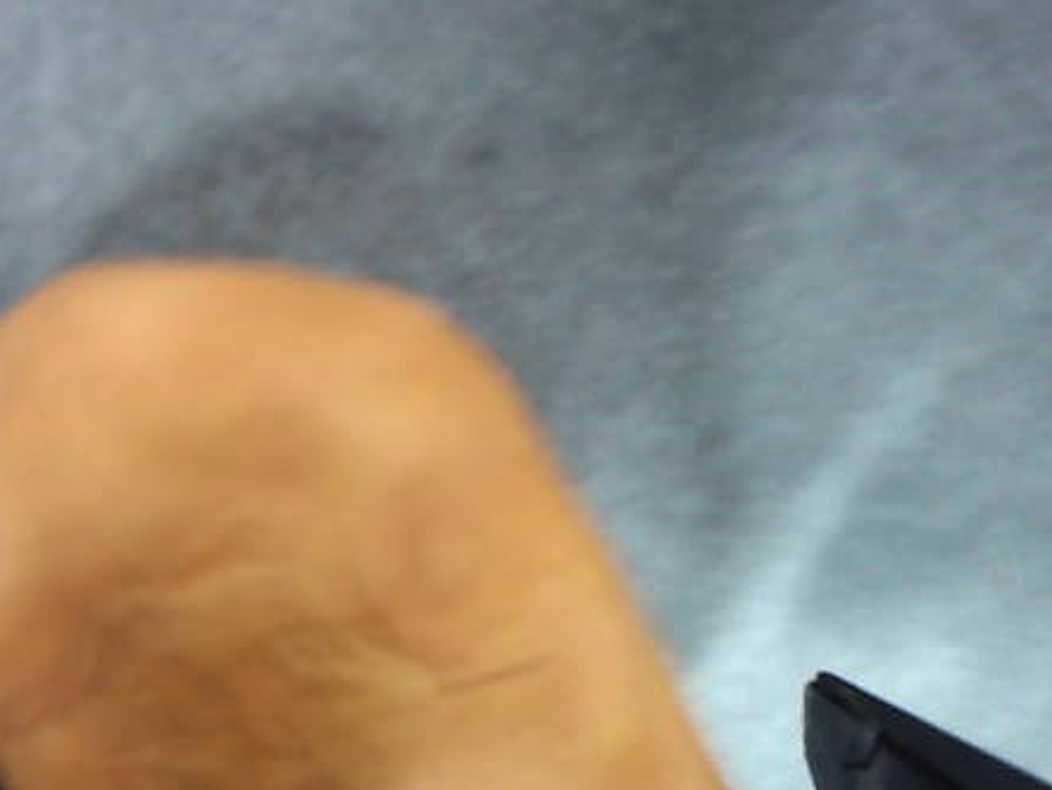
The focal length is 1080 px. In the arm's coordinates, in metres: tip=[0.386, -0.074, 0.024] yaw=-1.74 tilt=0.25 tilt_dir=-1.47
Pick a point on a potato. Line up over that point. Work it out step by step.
Potato: at (305, 665)
Where the gripper would land: (443, 714)
Error right in the picture ≈ -0.019 m
Error up in the picture ≈ 0.022 m
Picture right, in the arm's axes = (cos(yaw), sin(yaw)) = (cos(-1.74), sin(-1.74)) = (-0.168, -0.986)
Picture up, in the arm's axes = (-sin(yaw), cos(yaw)) = (0.986, -0.168)
Move = error right × picture right + error up × picture up = -0.019 × (-0.168, -0.986) + 0.022 × (0.986, -0.168) = (0.025, 0.015) m
Target = tip + move = (0.386, -0.074) + (0.025, 0.015) = (0.411, -0.059) m
Length of the move = √(0.025² + 0.015²) = 0.029 m
Lined up before the move (within 0.02 m)? 0.029 ≥ 0.02, so no
